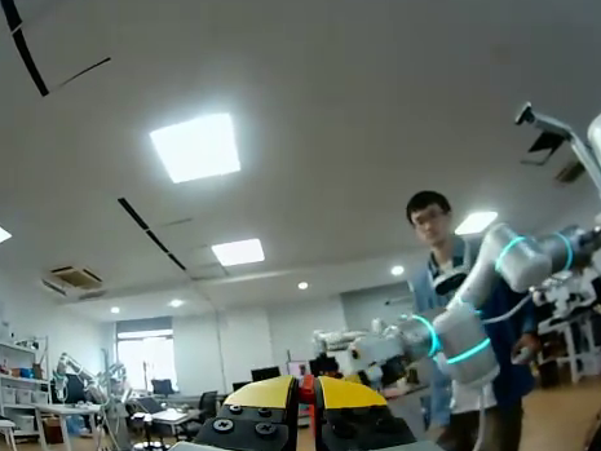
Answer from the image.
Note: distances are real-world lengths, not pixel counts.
what is distance between point (195, 295) and point (185, 213)
7.4 feet

Is point (147, 58) more than 7 feet from where the picture was taken?
No

From the camera's point of view, is point (185, 213) more than 16 feet away?
No

